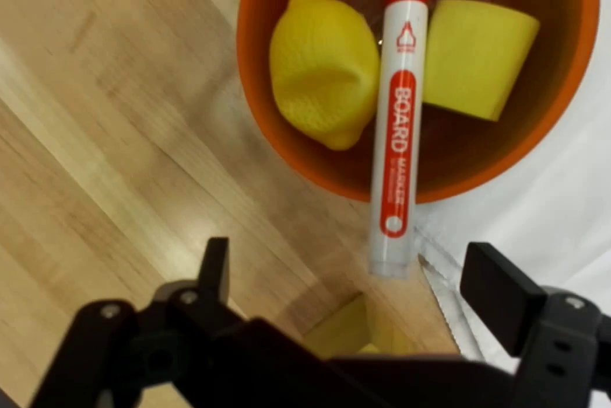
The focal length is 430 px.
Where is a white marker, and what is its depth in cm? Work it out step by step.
Pixel: (397, 137)
Opposite edges: (374, 137), (418, 139)
Size in pixels = sqrt((418 - 374)**2 + (139 - 137)**2) = 44 px
Physical size ~ 1.6 cm
Distance = focal length * physical size / size in pixels = 430 * 1.6 / 44 = 15.6 cm
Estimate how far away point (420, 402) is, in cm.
8.2
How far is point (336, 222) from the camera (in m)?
0.244
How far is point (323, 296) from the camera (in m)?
0.260
